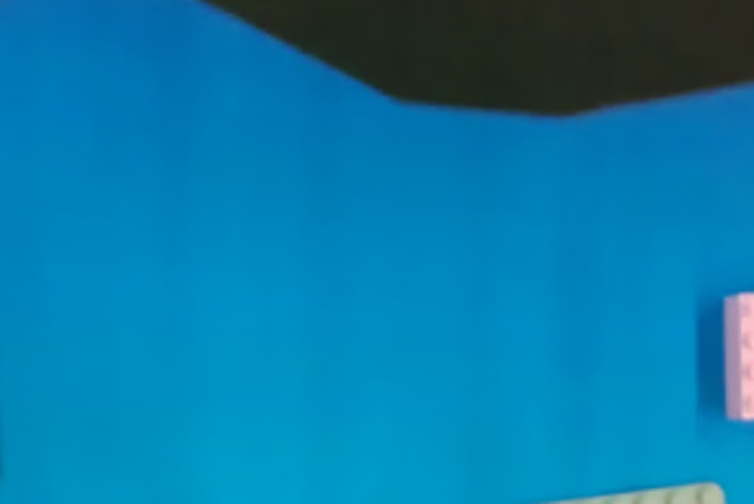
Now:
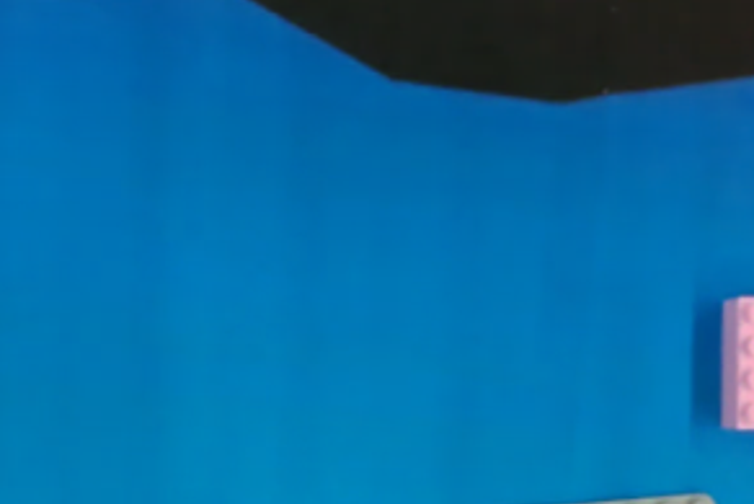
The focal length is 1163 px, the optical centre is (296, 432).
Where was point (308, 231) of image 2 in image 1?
[325, 247]
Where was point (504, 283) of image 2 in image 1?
[514, 289]
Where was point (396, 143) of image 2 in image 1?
[405, 160]
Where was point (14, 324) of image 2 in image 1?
[48, 348]
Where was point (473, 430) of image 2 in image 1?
[490, 431]
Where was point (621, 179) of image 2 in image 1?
[621, 186]
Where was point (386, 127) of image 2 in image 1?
[395, 146]
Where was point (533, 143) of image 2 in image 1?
[536, 154]
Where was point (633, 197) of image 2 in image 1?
[634, 202]
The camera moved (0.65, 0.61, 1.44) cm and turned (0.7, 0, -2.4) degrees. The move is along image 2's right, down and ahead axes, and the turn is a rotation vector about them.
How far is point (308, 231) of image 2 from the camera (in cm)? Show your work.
Match in image 1: (325, 247)
Lens distortion: small
Corrected for the turn = (325, 247) rotated by (-0.7, 0, 2.4) degrees = (332, 263)
Shift in y = 263 - 231 = 32 px
Pixels from centre = 263 - 432 = -169 px
Depth = (focal length × move down - pixels from centre × move ahead) / shift = (1163 × 0.61 - (-169) × 1.44) / 32 = (709.43 - (-243.36)) / 32 = 952.79 / 32 = 29.8 cm
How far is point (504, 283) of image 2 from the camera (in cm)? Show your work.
Match in image 1: (514, 289)
Lens distortion: small
Corrected for the turn = (514, 289) rotated by (-0.7, 0, 2.4) degrees = (519, 313)
Shift in y = 313 - 283 = 30 px
Pixels from centre = 313 - 432 = -119 px
Depth = (focal length × move down - pixels from centre × move ahead) / shift = (1163 × 0.61 - (-119) × 1.44) / 30 = (709.43 - (-171.36)) / 30 = 880.79 / 30 = 29.4 cm
